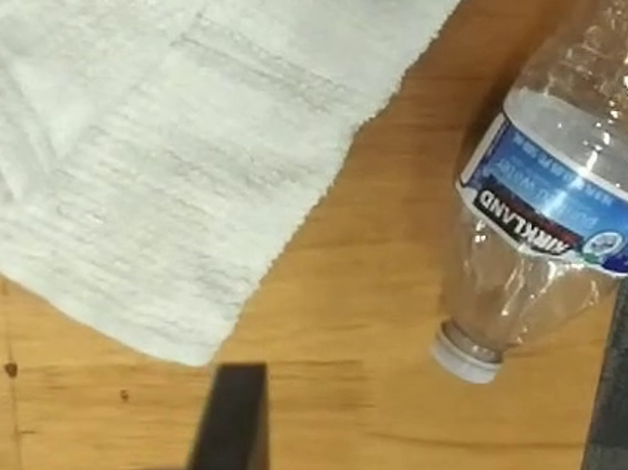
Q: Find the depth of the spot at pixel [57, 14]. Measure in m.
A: 0.329 metres
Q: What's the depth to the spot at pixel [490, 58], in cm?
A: 37.5 centimetres
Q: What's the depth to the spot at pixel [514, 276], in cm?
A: 37.6 centimetres
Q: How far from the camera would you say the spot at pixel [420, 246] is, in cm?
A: 40.4 centimetres
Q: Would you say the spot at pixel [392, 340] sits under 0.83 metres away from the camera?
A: yes
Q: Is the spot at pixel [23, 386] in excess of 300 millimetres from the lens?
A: yes
